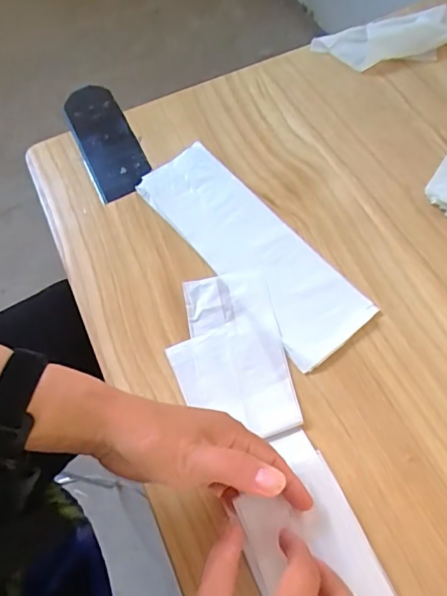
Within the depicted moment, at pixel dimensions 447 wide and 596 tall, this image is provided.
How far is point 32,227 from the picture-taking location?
1132mm

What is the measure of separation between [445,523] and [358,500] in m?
0.062

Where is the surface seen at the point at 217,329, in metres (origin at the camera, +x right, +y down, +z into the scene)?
(-0.005, 0.027, 0.429)

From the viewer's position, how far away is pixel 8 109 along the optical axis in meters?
1.219

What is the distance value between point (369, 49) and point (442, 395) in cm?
40.4

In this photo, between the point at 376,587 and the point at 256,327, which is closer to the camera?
the point at 376,587

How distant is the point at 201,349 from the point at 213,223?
0.129 metres

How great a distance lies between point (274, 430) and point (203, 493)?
71mm

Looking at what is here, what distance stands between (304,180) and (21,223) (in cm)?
84.3

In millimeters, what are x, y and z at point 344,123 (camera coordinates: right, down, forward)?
(133, -193, 531)

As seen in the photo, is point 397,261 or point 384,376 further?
point 397,261

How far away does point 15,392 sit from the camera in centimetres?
28.9

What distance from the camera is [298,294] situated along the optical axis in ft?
1.438

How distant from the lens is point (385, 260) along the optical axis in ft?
1.498

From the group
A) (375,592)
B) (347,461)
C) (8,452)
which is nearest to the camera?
(8,452)

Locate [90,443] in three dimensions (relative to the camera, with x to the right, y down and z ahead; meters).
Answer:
(-0.079, 0.085, 0.293)

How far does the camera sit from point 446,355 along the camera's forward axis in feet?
1.369

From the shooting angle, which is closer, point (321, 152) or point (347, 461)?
point (347, 461)

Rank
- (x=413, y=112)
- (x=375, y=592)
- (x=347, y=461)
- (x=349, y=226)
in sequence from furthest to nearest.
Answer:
(x=413, y=112) → (x=349, y=226) → (x=347, y=461) → (x=375, y=592)

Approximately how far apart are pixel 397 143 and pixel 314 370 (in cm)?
26.5

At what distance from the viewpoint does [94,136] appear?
542 millimetres

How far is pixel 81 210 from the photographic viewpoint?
0.491 m

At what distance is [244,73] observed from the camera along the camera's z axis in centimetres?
55.3
